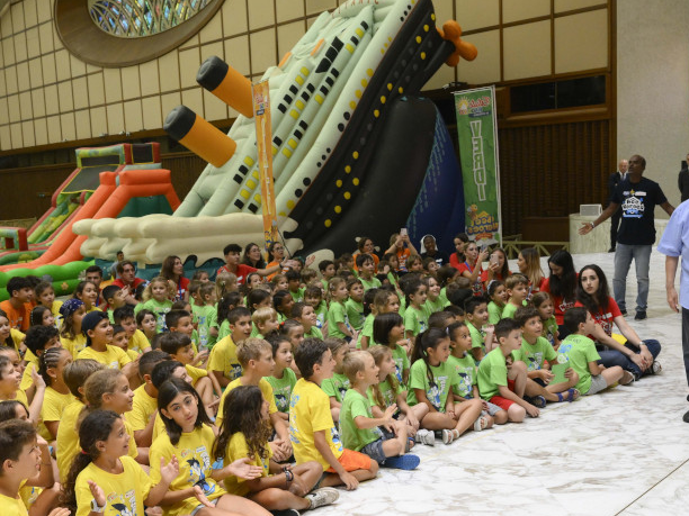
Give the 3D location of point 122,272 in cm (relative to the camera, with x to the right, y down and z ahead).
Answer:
(-255, 17, 989)

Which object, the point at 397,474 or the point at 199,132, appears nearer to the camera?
the point at 397,474

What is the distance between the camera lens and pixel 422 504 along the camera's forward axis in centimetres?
457

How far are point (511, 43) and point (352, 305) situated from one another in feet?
36.8

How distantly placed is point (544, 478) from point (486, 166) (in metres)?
10.3

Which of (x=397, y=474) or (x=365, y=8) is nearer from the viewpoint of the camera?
(x=397, y=474)

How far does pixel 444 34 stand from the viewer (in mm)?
14941

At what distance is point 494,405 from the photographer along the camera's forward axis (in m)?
6.09

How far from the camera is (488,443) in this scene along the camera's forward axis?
5586mm

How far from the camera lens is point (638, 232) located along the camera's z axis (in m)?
9.24

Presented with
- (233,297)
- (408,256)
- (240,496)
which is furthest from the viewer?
(408,256)

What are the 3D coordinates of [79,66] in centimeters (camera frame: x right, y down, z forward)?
(-878, -632, 2890)

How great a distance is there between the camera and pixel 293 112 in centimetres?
1366

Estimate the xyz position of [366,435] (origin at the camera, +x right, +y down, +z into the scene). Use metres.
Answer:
(0.14, 1.10, 5.28)

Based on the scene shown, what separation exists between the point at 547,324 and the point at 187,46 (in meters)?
19.7

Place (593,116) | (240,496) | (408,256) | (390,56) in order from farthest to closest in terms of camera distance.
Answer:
(593,116), (390,56), (408,256), (240,496)

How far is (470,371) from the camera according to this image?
6168mm

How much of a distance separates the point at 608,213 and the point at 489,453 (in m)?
5.33

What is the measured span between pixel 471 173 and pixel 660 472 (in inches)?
409

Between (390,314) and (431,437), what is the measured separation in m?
0.93

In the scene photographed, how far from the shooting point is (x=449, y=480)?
193 inches

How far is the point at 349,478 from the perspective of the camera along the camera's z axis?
4874 mm

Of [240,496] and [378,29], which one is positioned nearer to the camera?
[240,496]
